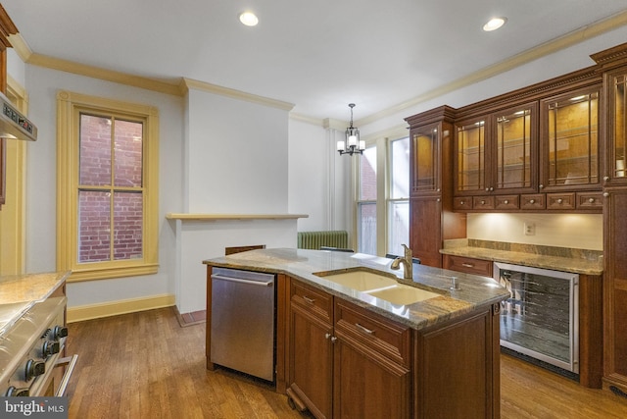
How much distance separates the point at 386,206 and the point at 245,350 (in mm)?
3516

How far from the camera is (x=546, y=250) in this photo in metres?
3.00

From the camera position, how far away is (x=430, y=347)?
1221mm

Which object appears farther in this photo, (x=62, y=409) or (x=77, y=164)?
(x=77, y=164)

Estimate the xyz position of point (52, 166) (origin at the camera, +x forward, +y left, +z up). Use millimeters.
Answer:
(3365, 3036, 501)

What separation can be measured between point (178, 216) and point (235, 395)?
2.24 meters

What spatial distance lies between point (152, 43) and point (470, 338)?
372 centimetres

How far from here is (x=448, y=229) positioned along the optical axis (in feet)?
11.6

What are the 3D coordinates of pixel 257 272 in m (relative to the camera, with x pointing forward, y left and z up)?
(2.22, 0.43, -0.48)

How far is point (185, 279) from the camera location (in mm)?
3725

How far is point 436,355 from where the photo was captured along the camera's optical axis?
124cm

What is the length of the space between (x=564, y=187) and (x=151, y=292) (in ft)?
15.9

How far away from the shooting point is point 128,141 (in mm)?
3896

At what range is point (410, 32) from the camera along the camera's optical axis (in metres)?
2.78

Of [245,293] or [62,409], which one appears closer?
[62,409]

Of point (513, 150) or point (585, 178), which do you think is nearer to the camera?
point (585, 178)

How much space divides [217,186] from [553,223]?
397cm

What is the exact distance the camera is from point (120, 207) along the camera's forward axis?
3.84 m

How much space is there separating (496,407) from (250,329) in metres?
1.62

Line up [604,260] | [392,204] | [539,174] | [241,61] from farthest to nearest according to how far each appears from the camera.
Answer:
[392,204] → [241,61] → [539,174] → [604,260]

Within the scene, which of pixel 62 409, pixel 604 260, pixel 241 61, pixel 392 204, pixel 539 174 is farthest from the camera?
pixel 392 204

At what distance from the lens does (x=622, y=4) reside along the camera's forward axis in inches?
93.3

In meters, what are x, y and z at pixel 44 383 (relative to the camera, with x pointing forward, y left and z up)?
(1.11, 1.03, -0.67)
